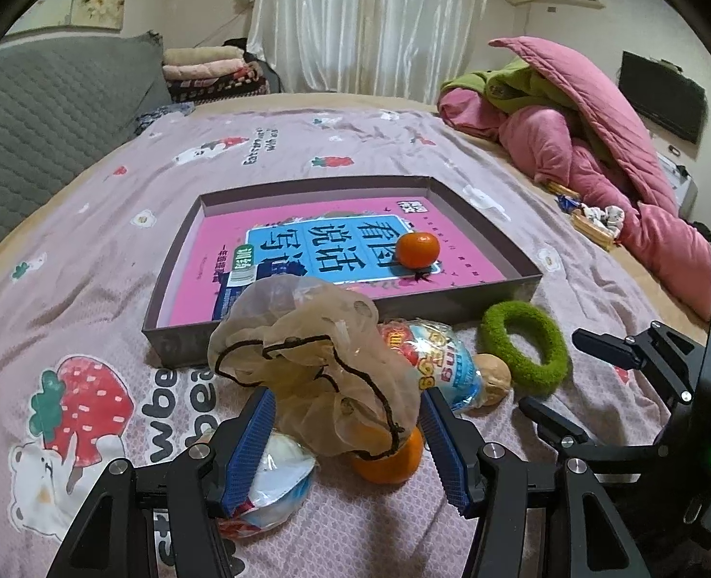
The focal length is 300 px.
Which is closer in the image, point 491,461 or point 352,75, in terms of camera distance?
point 491,461

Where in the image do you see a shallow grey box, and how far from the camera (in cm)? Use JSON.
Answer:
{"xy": [490, 230], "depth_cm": 28.3}

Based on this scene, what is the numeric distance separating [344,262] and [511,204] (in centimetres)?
33.1

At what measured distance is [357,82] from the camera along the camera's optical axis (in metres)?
2.28

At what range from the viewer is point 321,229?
0.30m

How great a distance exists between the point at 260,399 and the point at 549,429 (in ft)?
0.53

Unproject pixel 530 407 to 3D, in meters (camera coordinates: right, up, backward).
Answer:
(0.111, -0.071, -0.152)

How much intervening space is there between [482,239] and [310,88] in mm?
2651

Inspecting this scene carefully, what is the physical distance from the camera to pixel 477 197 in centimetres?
41.1

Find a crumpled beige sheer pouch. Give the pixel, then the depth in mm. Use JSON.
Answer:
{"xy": [316, 366], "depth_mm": 128}

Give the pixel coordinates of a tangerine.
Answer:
[391, 459]

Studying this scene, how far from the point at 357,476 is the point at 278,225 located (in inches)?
10.17

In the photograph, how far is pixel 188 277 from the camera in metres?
0.24

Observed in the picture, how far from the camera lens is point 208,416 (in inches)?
5.83

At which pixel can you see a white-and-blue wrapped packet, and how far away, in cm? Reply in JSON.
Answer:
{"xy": [273, 486], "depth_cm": 9.8}

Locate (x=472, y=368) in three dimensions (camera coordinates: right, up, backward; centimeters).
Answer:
(6.4, -4.2, -14.8)

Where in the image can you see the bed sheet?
(90,293)

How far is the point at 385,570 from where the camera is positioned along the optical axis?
0.09 metres

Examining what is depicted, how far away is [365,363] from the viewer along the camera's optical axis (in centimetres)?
11.1

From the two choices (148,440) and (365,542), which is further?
(148,440)

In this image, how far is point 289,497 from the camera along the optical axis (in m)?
0.10

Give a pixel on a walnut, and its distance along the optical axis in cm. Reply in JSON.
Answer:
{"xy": [492, 373], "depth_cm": 16.2}

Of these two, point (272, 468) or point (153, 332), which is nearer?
point (272, 468)
